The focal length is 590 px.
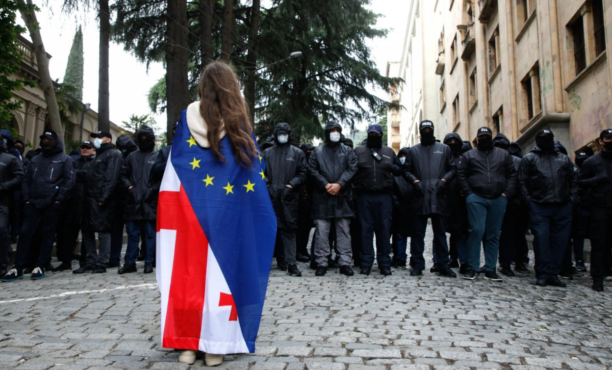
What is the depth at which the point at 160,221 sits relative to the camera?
13.6 feet

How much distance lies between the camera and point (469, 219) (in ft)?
28.3

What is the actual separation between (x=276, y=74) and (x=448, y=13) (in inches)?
851

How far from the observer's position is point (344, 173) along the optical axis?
8.82 m

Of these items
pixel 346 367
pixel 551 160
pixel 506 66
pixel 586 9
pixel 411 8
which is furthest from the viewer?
pixel 411 8

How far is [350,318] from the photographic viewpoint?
17.9 ft

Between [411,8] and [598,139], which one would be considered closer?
[598,139]

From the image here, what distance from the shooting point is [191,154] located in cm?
420

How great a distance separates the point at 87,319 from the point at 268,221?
2.24m

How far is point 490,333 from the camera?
4918 mm

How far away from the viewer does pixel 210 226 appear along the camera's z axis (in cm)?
409

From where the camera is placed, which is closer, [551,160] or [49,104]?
[551,160]

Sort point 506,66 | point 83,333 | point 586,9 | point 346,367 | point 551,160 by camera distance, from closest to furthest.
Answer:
point 346,367
point 83,333
point 551,160
point 586,9
point 506,66

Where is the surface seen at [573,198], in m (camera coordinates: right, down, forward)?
(3.78, 0.18, 8.28)

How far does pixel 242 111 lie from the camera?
14.1 ft

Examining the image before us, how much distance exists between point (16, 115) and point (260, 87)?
1849 cm

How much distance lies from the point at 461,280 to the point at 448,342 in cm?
388

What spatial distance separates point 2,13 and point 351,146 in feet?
38.2

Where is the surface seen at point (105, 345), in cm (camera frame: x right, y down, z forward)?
(-151, 121, 443)

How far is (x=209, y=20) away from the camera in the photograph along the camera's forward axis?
58.0ft

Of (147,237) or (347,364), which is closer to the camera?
(347,364)

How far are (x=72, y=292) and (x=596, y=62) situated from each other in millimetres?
13910

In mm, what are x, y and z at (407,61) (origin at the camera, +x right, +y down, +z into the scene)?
(12877, -15683, 74750)
